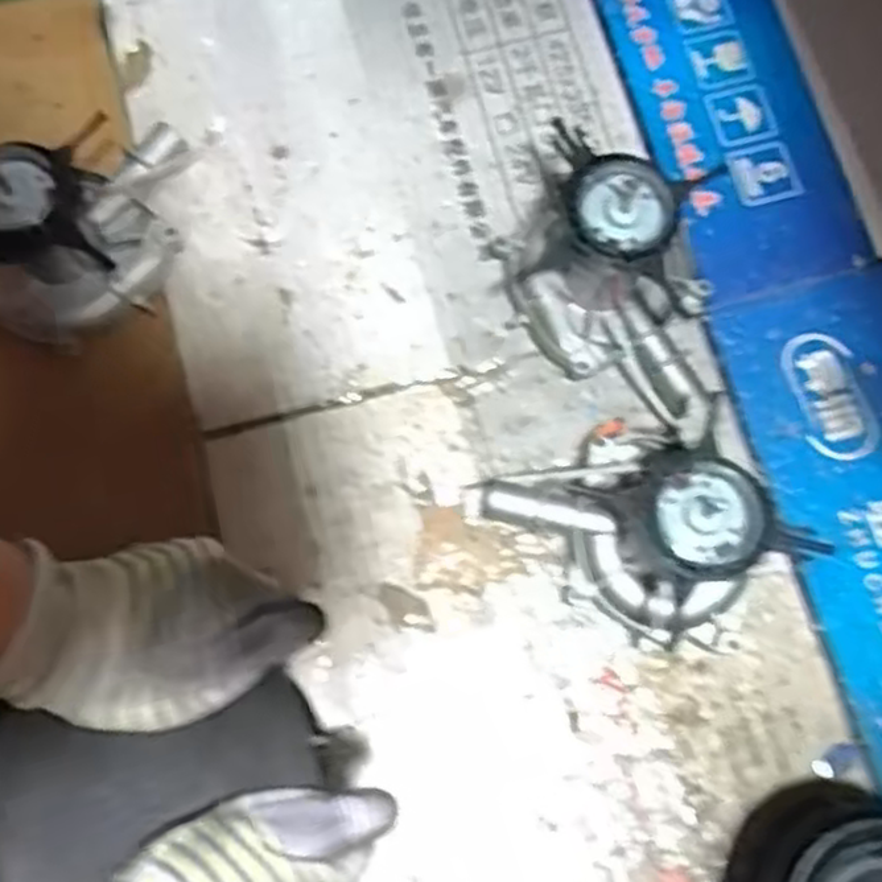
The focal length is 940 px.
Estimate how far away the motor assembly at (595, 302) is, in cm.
53.3
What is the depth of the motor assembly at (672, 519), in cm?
50.5
